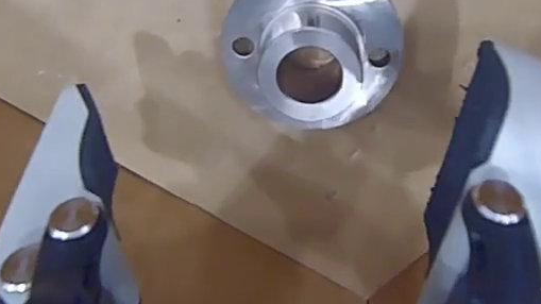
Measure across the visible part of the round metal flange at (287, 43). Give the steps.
Actual size ~ 5.5 cm
Endpoints: (221, 43), (402, 43)
Size in the image = 402 - 221 = 181 px
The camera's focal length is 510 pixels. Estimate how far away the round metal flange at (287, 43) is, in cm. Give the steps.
Distance = focal length * actual size / size in the image = 510 * 5.5 / 181 = 15.5 cm
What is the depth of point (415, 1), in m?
0.155
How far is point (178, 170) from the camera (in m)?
0.192
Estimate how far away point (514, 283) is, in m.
0.075
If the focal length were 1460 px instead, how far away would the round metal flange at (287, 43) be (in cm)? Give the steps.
Distance = focal length * actual size / size in the image = 1460 * 5.5 / 181 = 44.4 cm
